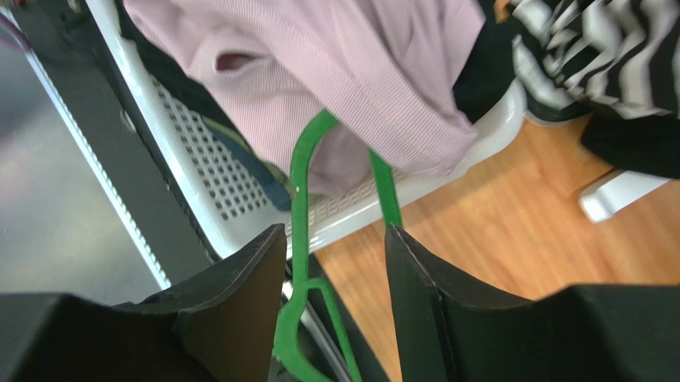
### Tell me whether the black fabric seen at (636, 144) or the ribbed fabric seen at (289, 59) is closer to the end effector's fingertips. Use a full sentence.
Measured against the black fabric seen at (636, 144) and the ribbed fabric seen at (289, 59), the gripper tips sit closer to the ribbed fabric.

